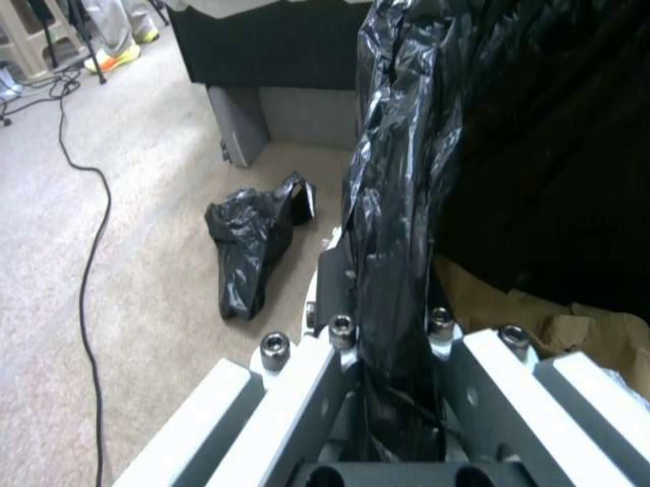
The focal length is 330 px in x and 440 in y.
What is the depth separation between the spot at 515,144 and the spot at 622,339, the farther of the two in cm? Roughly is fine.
approx. 3 cm
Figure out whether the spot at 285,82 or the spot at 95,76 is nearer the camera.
the spot at 285,82
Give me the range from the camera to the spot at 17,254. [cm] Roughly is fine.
approx. 82 cm
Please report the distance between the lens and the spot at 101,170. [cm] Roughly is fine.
approx. 101 cm
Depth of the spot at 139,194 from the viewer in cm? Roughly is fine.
approx. 89 cm
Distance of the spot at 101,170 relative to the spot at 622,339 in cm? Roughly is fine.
approx. 120 cm
